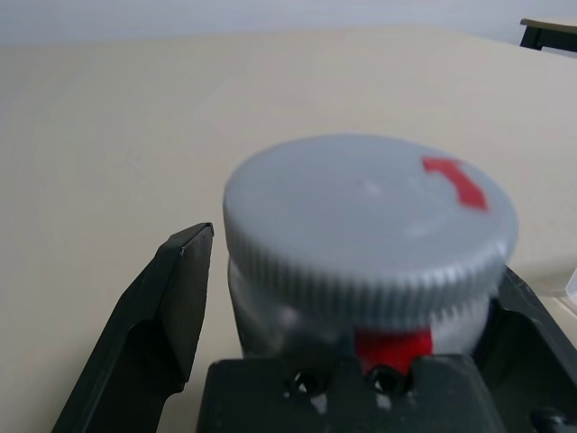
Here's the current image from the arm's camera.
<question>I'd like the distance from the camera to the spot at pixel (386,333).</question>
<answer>Its depth is about 3.0 inches.</answer>
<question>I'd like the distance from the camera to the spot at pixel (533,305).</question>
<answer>Its depth is about 3.3 inches.</answer>
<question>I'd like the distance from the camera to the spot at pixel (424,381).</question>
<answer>Its depth is about 2.4 inches.</answer>
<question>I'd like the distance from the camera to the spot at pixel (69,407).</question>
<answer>Its depth is about 2.4 inches.</answer>
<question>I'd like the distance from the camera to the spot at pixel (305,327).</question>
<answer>Its depth is about 3.1 inches.</answer>
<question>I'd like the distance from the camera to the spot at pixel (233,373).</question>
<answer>Its depth is about 2.5 inches.</answer>
